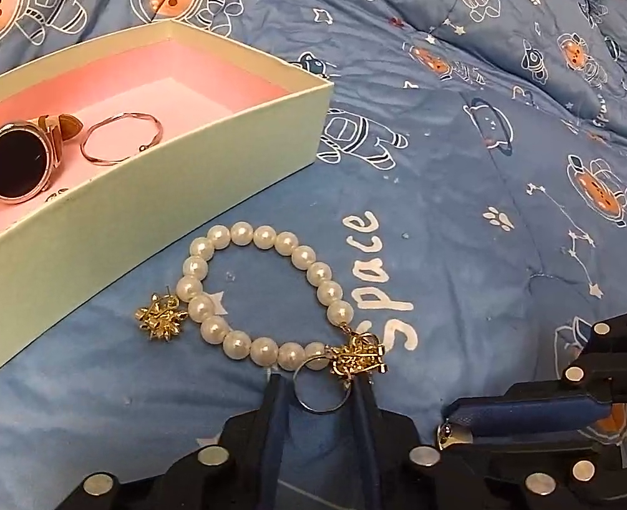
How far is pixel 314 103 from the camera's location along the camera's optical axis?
0.169 metres

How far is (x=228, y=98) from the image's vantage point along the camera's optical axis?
0.743ft

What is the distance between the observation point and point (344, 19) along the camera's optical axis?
35.6cm

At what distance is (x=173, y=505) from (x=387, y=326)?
0.102m

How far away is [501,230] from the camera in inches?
7.93

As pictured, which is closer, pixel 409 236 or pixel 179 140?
pixel 179 140

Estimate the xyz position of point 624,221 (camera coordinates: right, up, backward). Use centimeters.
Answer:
(28.2, 3.7, -26.3)

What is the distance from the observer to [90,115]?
205 mm

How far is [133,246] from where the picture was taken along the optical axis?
13.1 centimetres

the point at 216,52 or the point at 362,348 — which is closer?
the point at 362,348

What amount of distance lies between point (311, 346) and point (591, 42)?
71.0 cm

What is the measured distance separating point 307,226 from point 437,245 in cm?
6.3

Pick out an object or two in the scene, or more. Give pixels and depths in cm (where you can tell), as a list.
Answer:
- quilt [510,176]: 25.2 cm
- thin bangle [121,138]
- pearl bracelet [259,295]
- gold bow earring [160,317]: 12.4 cm
- silver ring [319,389]
- rose-gold watch [13,168]: 13.8 cm

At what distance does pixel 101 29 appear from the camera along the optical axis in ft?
0.724

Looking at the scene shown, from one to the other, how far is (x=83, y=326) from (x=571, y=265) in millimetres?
260

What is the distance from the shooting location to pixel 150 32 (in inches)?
8.38

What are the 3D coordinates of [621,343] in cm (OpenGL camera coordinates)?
(11.8, -3.1, -10.8)

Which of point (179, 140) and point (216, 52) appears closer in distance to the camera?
point (179, 140)
